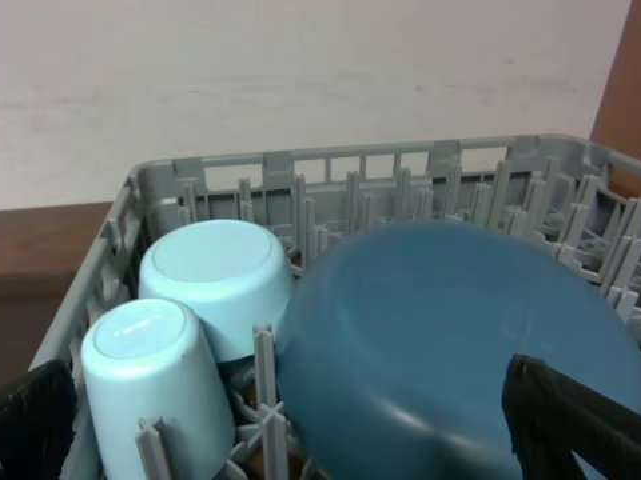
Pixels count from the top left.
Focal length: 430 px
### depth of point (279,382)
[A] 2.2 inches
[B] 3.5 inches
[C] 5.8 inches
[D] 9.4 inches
[D] 9.4 inches

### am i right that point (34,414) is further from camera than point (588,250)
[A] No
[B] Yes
[A] No

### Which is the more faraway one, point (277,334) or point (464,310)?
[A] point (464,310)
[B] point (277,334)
[B] point (277,334)

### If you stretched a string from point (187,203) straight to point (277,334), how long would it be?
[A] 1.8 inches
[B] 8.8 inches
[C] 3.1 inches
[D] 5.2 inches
[B] 8.8 inches

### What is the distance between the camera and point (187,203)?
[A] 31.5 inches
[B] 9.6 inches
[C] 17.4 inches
[C] 17.4 inches

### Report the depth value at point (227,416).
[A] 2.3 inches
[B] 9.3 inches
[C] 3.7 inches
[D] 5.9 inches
[B] 9.3 inches

